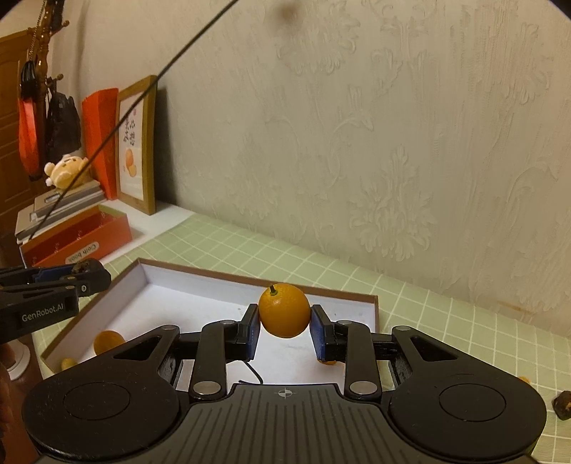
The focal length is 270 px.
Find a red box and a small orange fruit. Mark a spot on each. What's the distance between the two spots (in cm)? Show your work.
Red box: pixel (98, 231), depth ≈ 41.4 cm
Small orange fruit: pixel (284, 309), depth ≈ 12.6 cm
Gap in the image plane ≈ 35.8 cm
Depth gap = 41.4 - 12.6 = 28.8 cm
Total distance = sqrt(gap in the image plane^2 + depth gap^2) = sqrt(35.8^2 + 28.8^2) = 45.9 cm
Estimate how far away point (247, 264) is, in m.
0.405
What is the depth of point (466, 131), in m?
0.248
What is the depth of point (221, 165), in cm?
51.5
